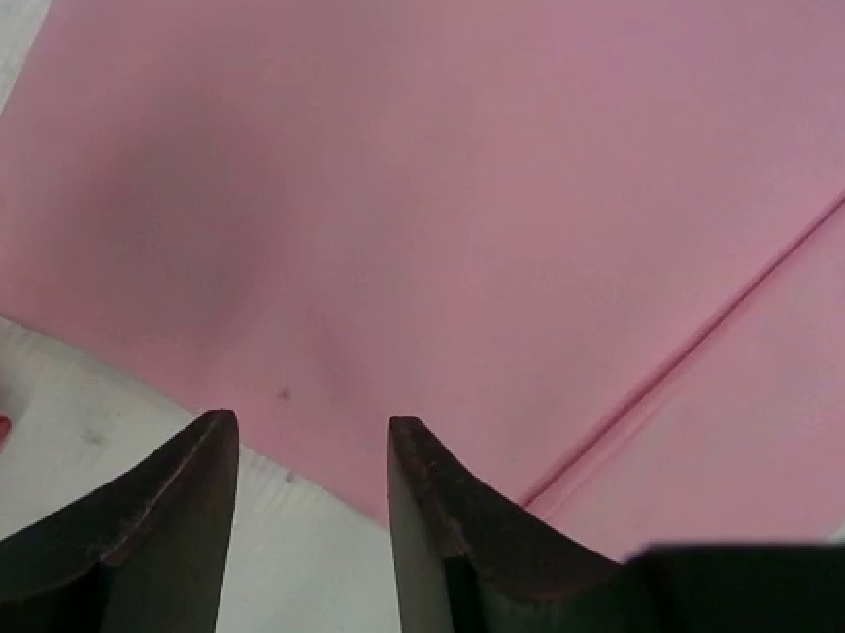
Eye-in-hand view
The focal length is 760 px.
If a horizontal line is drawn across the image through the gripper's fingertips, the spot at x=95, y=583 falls below it.
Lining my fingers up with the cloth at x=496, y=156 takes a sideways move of 5.2 cm to the right.
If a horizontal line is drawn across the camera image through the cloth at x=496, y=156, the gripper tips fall below it.
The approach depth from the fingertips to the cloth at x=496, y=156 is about 10.6 cm.
